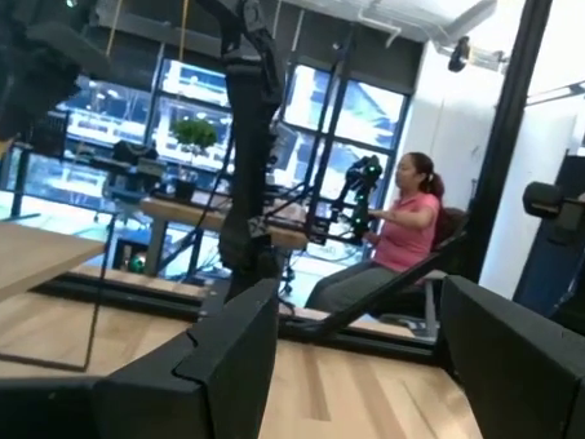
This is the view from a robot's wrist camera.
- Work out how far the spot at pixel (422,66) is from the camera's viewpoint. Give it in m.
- 4.23 m.
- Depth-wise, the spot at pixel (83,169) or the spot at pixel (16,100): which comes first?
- The spot at pixel (16,100).
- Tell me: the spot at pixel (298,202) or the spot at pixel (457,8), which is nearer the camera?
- The spot at pixel (298,202).
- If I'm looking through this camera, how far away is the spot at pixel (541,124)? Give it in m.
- 3.57 m.
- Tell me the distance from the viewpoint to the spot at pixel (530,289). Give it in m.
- 2.97 m.
